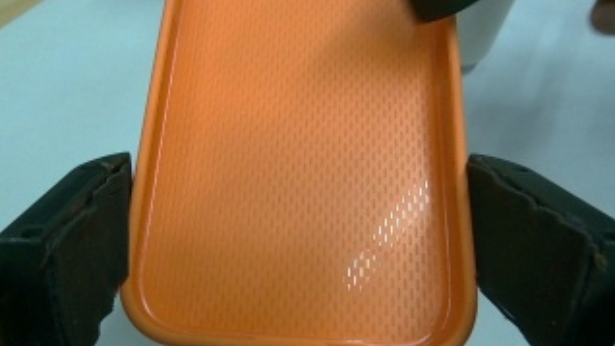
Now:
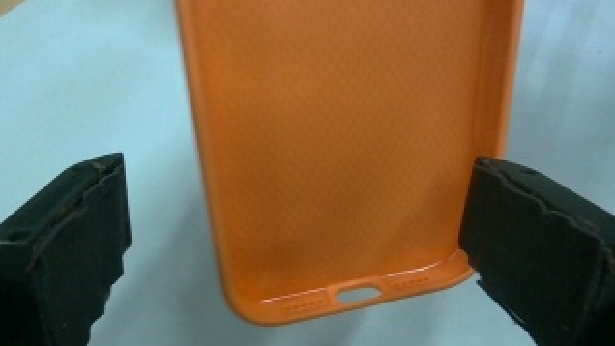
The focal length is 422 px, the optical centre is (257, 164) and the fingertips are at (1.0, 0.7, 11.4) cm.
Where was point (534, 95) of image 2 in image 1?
[529, 102]
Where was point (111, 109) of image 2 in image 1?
[122, 110]
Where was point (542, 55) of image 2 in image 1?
[536, 64]
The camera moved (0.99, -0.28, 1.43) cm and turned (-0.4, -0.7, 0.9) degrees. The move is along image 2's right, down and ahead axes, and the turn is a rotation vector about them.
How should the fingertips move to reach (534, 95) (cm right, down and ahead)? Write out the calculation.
In image 1: (529, 102)
Lens distortion: small
Corrected for the turn = (529, 102) rotated by (0.4, 0.7, -0.9) degrees = (536, 94)
Disparity in x = 536 - 534 = 2 px, too small to triangulate
Estimated depth: about 24.6 cm
Right of the camera: about 16.4 cm
Down from the camera: about -4.1 cm
Offset = (right, down, depth) - fingertips = (16.4, -4.1, 24.6) - (1.0, 0.7, 11.4) = (15.4, -4.8, 13.2) cm
Between the fingers? no
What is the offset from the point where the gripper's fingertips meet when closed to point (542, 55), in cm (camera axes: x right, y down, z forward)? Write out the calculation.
In image 1: (536, 64)
Lens distortion: small
Corrected for the turn = (536, 64) rotated by (0.4, 0.7, -0.9) degrees = (542, 56)
Disparity in y = 56 - 55 = 1 px, too small to triangulate
Estimated depth: about 26.4 cm
Right of the camera: about 18.1 cm
Down from the camera: about -7.0 cm
Offset = (right, down, depth) - fingertips = (18.1, -7.0, 26.4) - (1.0, 0.7, 11.4) = (17.1, -7.7, 15.0) cm
Between the fingers? no
